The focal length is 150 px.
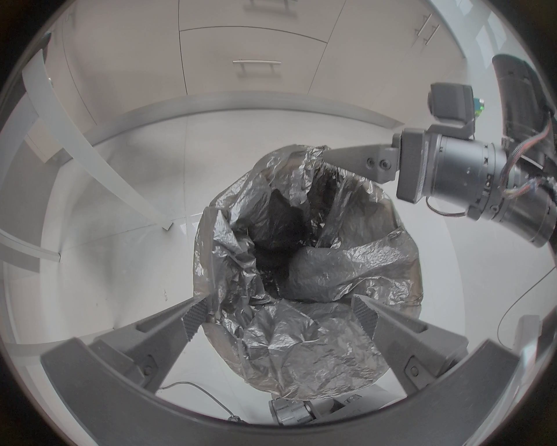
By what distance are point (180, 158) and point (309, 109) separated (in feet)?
2.054

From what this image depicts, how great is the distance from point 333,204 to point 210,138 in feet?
1.615

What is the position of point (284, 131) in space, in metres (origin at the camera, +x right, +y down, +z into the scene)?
(0.023, -0.361, 0.532)

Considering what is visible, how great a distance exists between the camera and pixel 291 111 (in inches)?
23.52

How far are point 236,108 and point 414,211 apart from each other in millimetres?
934

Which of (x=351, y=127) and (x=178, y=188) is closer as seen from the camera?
(x=178, y=188)

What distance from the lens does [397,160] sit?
0.264 feet

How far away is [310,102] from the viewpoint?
56.8 cm

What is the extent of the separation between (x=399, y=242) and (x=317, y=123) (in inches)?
26.59

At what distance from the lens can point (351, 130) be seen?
65.6cm

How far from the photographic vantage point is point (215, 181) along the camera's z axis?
398 millimetres

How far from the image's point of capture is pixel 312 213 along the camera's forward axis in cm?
17.9

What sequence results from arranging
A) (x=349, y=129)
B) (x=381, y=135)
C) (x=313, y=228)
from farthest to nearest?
(x=381, y=135), (x=349, y=129), (x=313, y=228)

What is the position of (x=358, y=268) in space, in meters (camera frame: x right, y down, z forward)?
(0.083, 0.046, 0.141)

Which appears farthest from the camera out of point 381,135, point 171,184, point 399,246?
point 381,135

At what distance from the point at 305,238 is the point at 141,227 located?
1.339ft

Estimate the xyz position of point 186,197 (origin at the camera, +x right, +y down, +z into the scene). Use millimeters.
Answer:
(-248, -71, 364)

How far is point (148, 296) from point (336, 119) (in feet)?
3.366

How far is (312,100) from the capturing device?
1.817 feet

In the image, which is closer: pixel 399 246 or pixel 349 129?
pixel 399 246

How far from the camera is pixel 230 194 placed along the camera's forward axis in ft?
0.409

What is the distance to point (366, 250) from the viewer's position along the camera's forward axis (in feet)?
0.468

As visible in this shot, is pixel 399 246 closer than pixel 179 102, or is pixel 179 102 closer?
pixel 399 246
